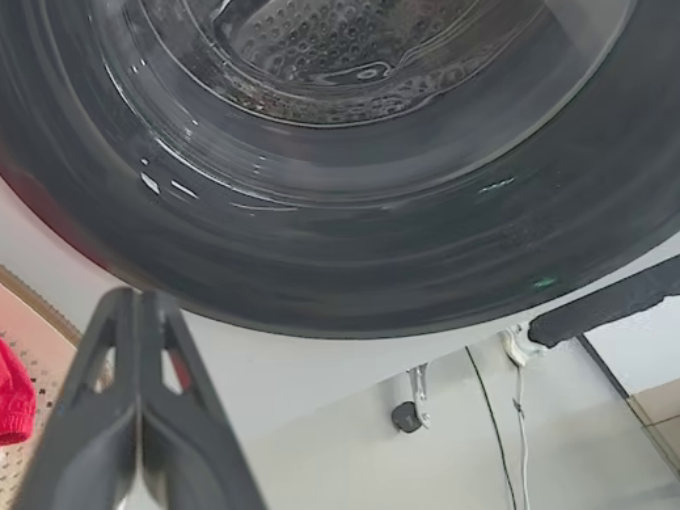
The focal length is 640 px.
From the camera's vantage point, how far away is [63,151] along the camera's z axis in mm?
368

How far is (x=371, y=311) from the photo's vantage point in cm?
44.5

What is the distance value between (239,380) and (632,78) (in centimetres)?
33.2

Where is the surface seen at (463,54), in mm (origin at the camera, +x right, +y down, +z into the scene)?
(69, -116, 403)

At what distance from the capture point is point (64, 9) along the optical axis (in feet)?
1.109

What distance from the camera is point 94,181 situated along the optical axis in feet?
1.252

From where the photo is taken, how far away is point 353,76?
0.415m

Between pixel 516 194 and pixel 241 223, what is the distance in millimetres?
164

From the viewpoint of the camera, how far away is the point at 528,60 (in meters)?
0.398

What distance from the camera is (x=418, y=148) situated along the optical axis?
434mm

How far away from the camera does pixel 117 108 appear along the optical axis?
0.375 meters

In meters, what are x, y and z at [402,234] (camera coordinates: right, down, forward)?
(0.038, -0.013, 0.434)

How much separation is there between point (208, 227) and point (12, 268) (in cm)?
17.0

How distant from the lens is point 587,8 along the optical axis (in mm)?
376

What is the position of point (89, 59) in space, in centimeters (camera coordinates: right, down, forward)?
(-14.5, -11.7, 35.7)

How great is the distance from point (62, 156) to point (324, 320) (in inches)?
8.07

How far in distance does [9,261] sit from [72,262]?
0.171 feet

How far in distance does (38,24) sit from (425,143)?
0.247 m
